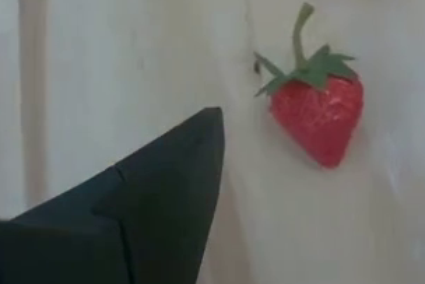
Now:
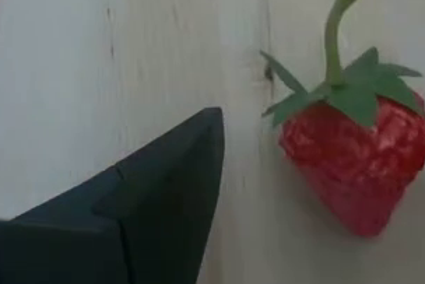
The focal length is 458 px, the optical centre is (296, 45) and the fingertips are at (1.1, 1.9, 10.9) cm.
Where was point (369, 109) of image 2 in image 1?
[324, 81]
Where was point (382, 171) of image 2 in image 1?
[334, 117]
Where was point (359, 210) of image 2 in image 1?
[323, 144]
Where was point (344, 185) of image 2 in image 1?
[311, 129]
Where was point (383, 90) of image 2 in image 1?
[332, 70]
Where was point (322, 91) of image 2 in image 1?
[294, 73]
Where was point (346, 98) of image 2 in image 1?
[310, 76]
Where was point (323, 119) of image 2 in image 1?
[296, 90]
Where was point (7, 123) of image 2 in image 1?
[68, 123]
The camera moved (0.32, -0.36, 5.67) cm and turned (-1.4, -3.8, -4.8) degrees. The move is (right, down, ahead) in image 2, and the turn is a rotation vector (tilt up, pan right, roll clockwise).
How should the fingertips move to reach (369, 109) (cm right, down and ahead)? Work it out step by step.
Same point in image 1: (324, 81)
Lens distortion: small
Without the rotation = (324, 81) rotated by (1.4, 3.8, 4.8) degrees = (352, 73)
Shift in y = 73 - 109 = -36 px
Pixels from centre = 73 - 45 = 28 px
Depth = (focal length × move down - pixels from centre × move ahead) / shift = (458 × (-0.36) - 28 × 5.67) / (-36) = (-164.88 - 158.76) / (-36) = -323.64 / (-36) = 9.0 cm
Right of the camera = (x - centre x) × depth / focal length = (369 - 296) × 9.0 / 458 = 1.4 cm
Down from the camera = (y - centre y) × depth / focal length = (109 - 45) × 9.0 / 458 = 1.3 cm
From the fingertips = (right, down, depth) - fingertips = (1.4, 1.3, 9.0) - (1.1, 1.9, 10.9) = (0.3, -0.6, -1.9) cm
Would the fingertips close on that exact spot? maybe
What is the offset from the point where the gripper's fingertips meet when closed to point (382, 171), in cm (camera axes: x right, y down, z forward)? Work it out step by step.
Same point in image 1: (334, 117)
Lens distortion: small
Without the rotation = (334, 117) rotated by (1.4, 3.8, 4.8) degrees = (359, 110)
Shift in y = 110 - 171 = -61 px
Pixels from centre = 110 - 45 = 65 px
Depth = (focal length × move down - pixels from centre × move ahead) / shift = (458 × (-0.36) - 65 × 5.67) / (-61) = (-164.88 - 368.55) / (-61) = -533.43 / (-61) = 8.7 cm
Right of the camera = (x - centre x) × depth / focal length = (382 - 296) × 8.7 / 458 = 1.6 cm
Down from the camera = (y - centre y) × depth / focal length = (171 - 45) × 8.7 / 458 = 2.4 cm
From the fingertips = (right, down, depth) - fingertips = (1.6, 2.4, 8.7) - (1.1, 1.9, 10.9) = (0.5, 0.5, -2.2) cm
Would the fingertips close on that exact spot? yes
